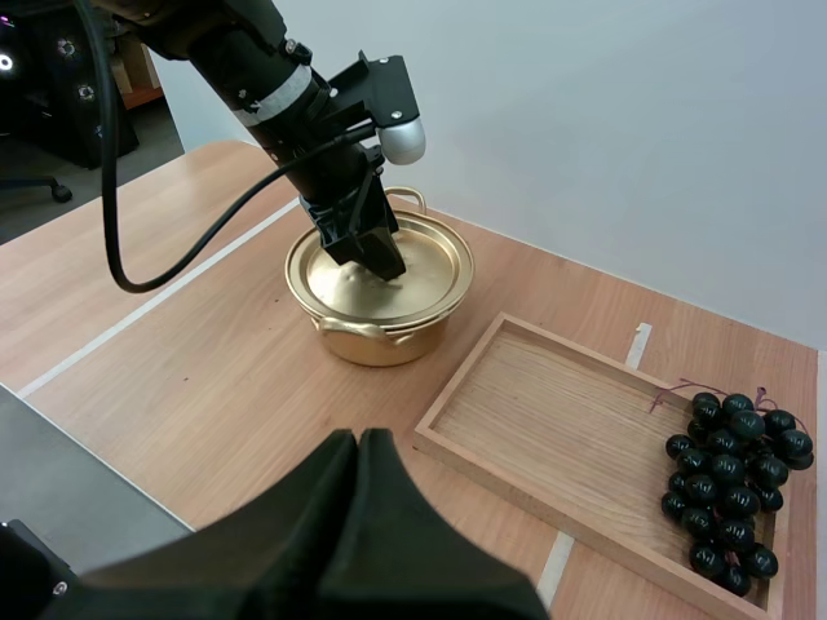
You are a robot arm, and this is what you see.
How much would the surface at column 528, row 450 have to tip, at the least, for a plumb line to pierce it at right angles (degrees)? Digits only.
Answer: 0
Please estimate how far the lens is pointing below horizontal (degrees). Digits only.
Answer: 45
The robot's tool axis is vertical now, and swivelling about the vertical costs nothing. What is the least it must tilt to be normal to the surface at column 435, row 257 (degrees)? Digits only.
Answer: 4
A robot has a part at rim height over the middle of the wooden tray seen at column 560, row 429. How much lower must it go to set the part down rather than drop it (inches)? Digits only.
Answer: 0.6
